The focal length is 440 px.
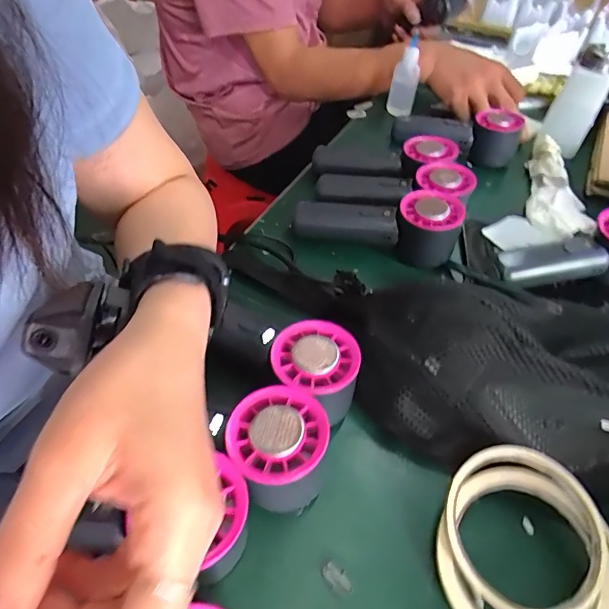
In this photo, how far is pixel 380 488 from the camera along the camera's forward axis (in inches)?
11.13

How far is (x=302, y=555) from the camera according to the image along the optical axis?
0.25 meters

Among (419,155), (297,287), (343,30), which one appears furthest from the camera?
(343,30)

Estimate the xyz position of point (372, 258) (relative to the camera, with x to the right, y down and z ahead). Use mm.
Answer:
(66, -45, 429)

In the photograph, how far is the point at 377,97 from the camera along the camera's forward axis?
65.6 centimetres

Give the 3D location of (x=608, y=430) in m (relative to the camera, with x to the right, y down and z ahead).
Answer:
(0.197, 0.082, 0.285)

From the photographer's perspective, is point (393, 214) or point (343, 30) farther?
point (343, 30)

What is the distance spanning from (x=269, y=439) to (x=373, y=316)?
0.398ft

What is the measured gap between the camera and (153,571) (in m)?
0.13

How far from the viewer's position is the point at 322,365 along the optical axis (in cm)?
27.5

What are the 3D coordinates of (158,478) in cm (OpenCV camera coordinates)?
(-4.6, 5.5, 13.8)

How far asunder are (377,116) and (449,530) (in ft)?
1.94

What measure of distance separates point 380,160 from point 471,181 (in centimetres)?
10.2

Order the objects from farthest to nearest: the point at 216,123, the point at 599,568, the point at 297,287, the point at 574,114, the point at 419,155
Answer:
the point at 216,123 → the point at 574,114 → the point at 419,155 → the point at 297,287 → the point at 599,568

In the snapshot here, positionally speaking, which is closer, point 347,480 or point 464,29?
point 347,480

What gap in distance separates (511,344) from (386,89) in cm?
49.2

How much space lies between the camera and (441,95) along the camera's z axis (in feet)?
2.01

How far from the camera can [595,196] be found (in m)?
0.52

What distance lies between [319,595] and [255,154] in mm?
864

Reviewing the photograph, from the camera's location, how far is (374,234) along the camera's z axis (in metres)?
0.41

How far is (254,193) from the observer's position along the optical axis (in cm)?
90.8

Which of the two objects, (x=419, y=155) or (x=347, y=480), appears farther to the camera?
(x=419, y=155)

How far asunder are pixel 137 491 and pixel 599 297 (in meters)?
0.42
